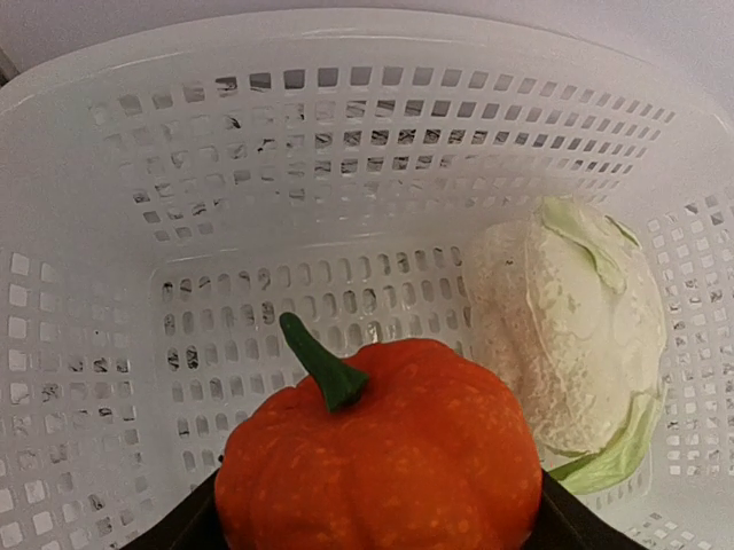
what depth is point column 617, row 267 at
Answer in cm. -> Depth: 11.6 centimetres.
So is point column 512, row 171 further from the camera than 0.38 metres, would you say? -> no
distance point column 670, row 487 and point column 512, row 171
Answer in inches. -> My estimate is 8.5 inches.
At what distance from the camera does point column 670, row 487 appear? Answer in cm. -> Point column 670, row 487 sits about 16.8 centimetres away.
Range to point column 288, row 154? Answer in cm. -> The camera is 13.6 centimetres from point column 288, row 154.
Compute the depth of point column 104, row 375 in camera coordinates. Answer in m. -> Around 0.135 metres.
